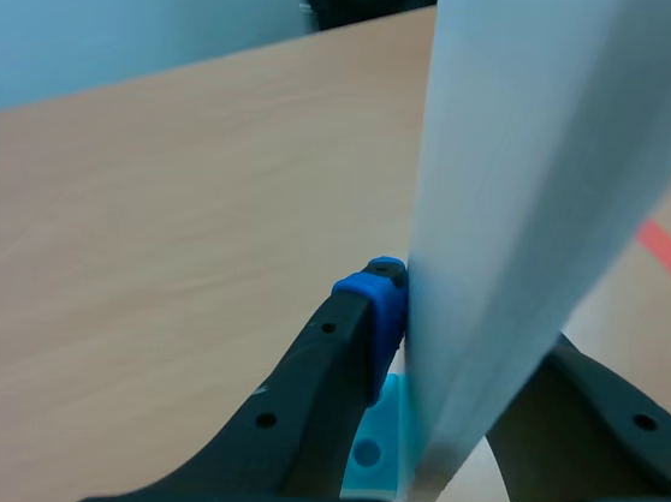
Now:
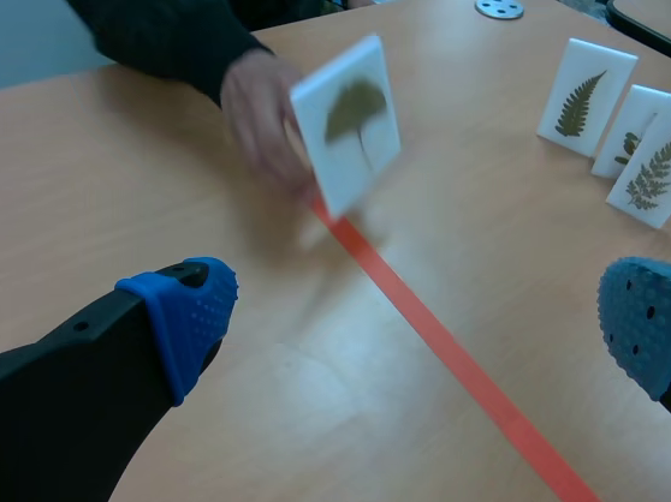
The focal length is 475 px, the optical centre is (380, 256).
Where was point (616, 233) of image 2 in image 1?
out of view
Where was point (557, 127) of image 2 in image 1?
out of view
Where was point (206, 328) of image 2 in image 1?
on the gripper
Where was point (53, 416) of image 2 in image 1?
on the gripper
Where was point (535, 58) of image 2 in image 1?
out of view
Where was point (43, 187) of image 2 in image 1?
[267, 173]
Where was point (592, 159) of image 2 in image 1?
out of view
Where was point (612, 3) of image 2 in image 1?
out of view
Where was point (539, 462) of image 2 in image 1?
out of view
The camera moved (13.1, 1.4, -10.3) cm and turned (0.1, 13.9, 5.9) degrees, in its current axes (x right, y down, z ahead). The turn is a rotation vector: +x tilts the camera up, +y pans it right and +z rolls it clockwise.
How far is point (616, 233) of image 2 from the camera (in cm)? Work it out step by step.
Same point in image 1: out of view, so can't triangulate
Depth by eye ≈ 42.9 cm
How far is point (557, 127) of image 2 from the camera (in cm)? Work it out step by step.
Same point in image 1: out of view, so can't triangulate
Depth by eye ≈ 50.1 cm
